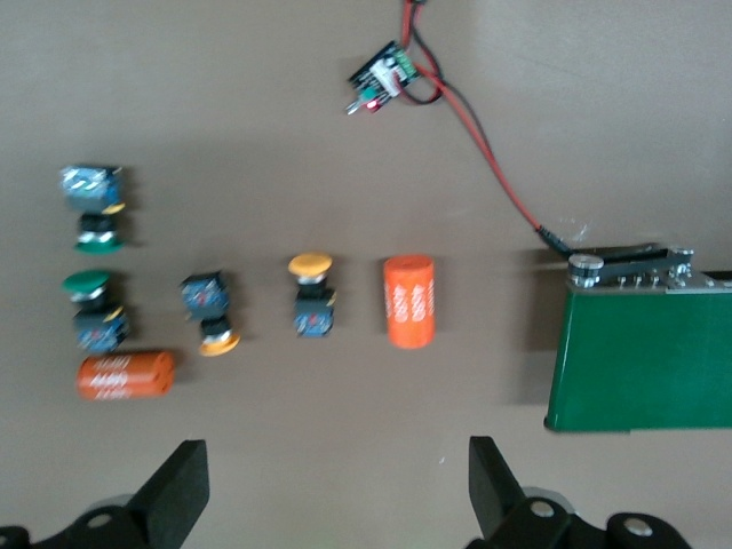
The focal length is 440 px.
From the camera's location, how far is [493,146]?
400mm

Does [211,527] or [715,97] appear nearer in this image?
[715,97]

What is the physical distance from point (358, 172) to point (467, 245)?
128mm

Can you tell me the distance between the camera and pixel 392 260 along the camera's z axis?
435 millimetres

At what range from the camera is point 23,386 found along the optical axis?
0.500 metres

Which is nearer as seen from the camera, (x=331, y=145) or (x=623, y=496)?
(x=331, y=145)

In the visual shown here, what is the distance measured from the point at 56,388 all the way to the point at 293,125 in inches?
15.96

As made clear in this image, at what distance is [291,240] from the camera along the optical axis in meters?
0.435

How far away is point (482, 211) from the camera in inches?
16.66

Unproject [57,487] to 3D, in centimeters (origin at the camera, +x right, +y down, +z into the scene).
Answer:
(-39.5, 26.4, 55.7)

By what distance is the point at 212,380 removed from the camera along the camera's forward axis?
0.498 meters

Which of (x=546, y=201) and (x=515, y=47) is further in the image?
(x=546, y=201)

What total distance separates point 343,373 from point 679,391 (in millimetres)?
334

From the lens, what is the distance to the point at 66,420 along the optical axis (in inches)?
20.42

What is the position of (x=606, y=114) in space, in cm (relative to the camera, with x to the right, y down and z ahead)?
(21.0, -14.6, 38.9)

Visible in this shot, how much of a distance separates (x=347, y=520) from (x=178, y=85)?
543 millimetres

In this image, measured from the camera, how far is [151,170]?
0.409m
